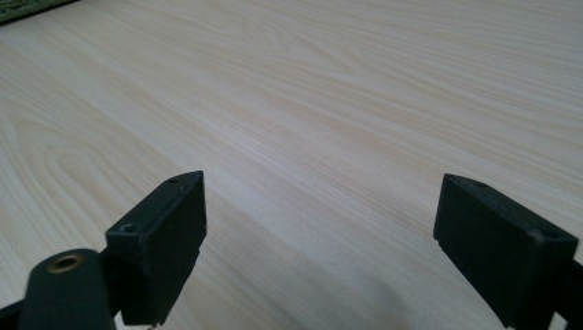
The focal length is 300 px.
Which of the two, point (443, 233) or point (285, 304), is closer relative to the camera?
point (443, 233)

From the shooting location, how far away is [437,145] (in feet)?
0.554

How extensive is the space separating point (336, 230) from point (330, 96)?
0.096 metres

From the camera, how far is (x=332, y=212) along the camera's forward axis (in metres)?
0.143

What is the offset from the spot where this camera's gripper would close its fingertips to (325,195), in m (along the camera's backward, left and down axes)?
(-0.037, -0.008, 0.009)

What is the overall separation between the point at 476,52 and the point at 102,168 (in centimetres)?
27.1

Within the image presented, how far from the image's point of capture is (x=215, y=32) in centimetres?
25.7

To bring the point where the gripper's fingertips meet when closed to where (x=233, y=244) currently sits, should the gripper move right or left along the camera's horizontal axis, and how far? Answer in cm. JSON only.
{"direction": "left", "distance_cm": 3.5}

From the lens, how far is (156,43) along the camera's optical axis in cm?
24.8

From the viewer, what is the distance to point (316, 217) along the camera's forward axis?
0.466 ft

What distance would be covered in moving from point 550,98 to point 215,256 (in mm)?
227

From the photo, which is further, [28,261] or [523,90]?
[523,90]

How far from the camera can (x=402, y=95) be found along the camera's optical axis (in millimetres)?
198

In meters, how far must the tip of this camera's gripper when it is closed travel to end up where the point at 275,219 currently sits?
0.039

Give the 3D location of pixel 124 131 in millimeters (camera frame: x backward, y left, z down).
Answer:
(-183, 102, -20)

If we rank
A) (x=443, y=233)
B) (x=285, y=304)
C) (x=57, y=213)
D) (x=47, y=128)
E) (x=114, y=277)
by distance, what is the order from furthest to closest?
(x=47, y=128) → (x=57, y=213) → (x=285, y=304) → (x=443, y=233) → (x=114, y=277)

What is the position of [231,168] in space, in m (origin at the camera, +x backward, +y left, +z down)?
(-0.162, 0.032, 0.002)

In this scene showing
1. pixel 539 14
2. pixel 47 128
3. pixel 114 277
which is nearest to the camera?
pixel 114 277

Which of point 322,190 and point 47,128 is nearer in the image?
point 322,190

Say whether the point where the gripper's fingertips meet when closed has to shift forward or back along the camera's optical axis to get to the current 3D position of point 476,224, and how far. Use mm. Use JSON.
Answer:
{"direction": "back", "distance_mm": 36}

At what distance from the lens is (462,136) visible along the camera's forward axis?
6.79 inches

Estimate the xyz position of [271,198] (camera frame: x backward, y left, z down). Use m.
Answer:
(-0.149, 0.010, 0.017)

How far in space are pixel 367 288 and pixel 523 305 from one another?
63 mm

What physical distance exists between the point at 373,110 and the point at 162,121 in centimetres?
13.2

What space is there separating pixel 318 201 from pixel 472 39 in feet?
0.669

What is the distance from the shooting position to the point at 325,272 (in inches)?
4.94

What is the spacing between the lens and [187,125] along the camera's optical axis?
18.4 cm
